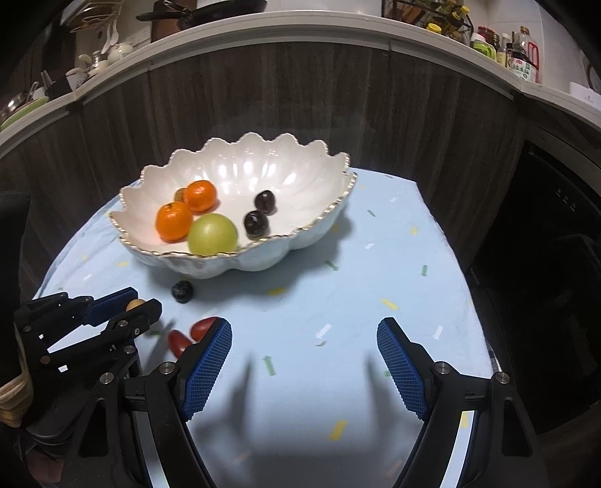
Prompt: Estimate, in the real 3D scene, the distance from the light blue cloth located at (338, 285) to the surface at (384, 202). Reply in plain English.
Response: Straight-line distance, the light blue cloth located at (338, 285) to the surface at (384, 202): 16.2 centimetres.

Prompt: Quick one: depth of the dark wood-panelled counter wall located at (301, 105)? Use a full sentence.
Response: The dark wood-panelled counter wall located at (301, 105) appears at a camera distance of 43.6 centimetres.

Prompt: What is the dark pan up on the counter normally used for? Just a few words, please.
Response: Frying or cooking food

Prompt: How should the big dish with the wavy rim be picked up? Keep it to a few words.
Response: Gently, keeping it level

Prompt: Would the light blue cloth located at (338, 285) be farther from the viewpoint than the surface at (203, 107)?
Response: No

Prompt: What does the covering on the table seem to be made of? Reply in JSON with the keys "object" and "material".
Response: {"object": "table covering", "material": "fabric"}

